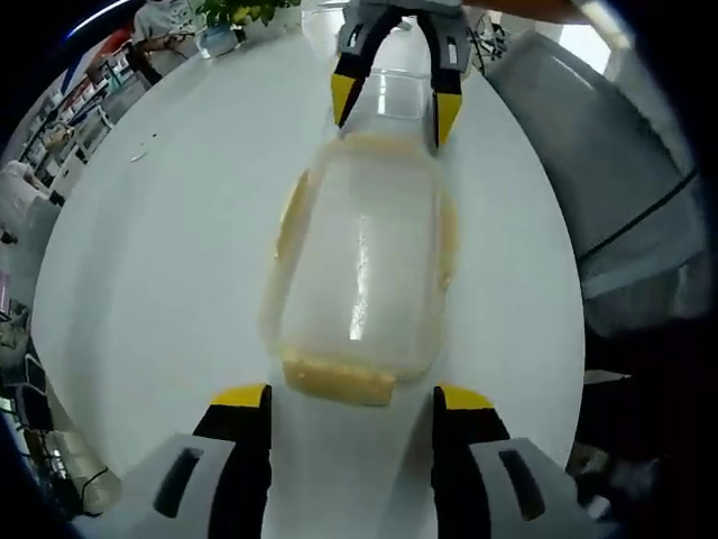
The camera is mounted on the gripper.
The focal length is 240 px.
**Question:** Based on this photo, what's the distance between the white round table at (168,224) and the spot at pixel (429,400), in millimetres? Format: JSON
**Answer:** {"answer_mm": 268}

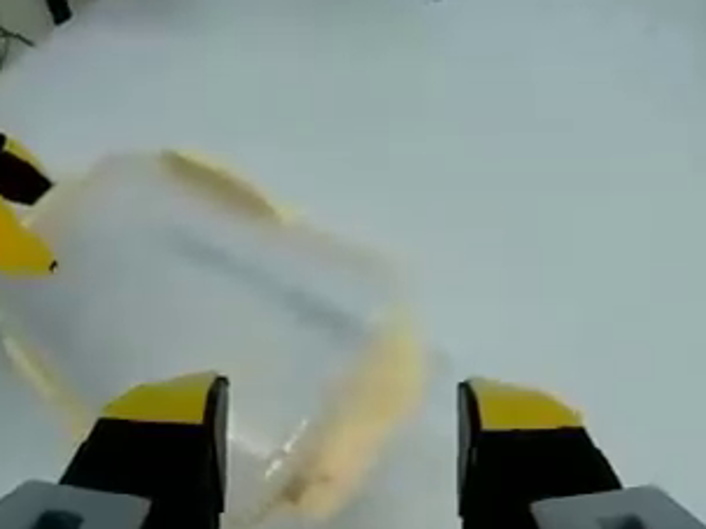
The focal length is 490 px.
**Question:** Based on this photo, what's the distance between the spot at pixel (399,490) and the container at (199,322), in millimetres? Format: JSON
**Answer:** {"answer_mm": 129}

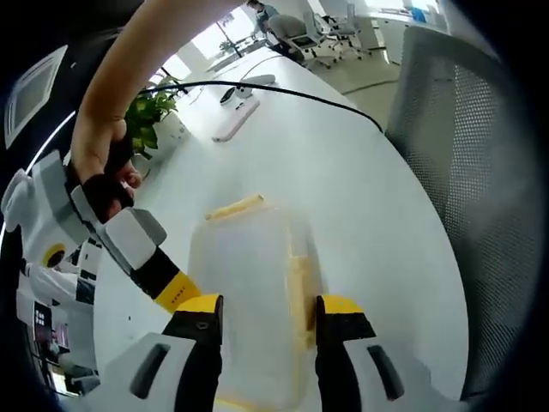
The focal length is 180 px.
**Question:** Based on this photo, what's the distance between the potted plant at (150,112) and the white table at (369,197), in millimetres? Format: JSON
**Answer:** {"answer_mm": 627}

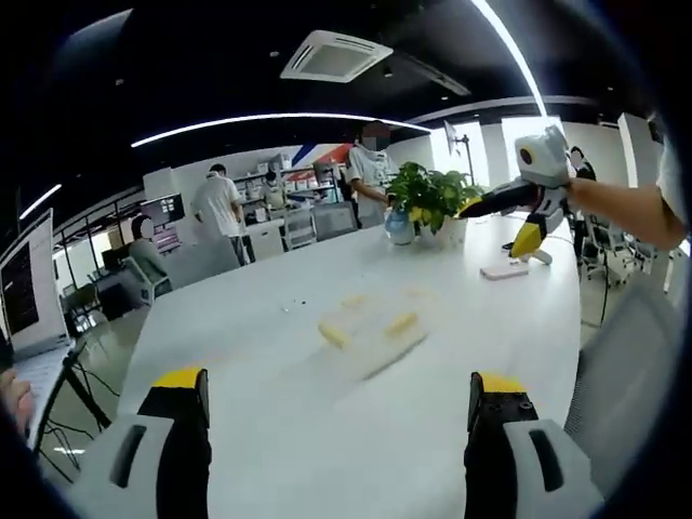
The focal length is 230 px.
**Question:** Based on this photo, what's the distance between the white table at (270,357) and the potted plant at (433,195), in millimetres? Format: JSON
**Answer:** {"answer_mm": 709}

